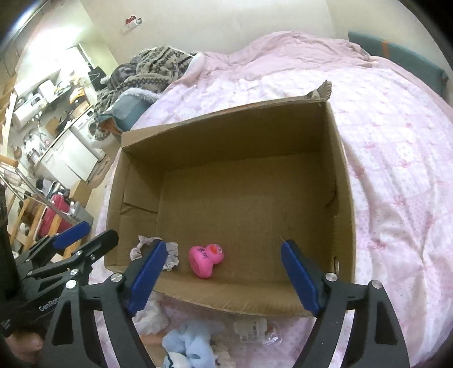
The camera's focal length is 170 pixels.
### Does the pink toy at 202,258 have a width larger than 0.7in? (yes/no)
Yes

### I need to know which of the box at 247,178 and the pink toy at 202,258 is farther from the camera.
The box is further.

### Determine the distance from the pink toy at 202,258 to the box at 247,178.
Looks like 12.8cm.

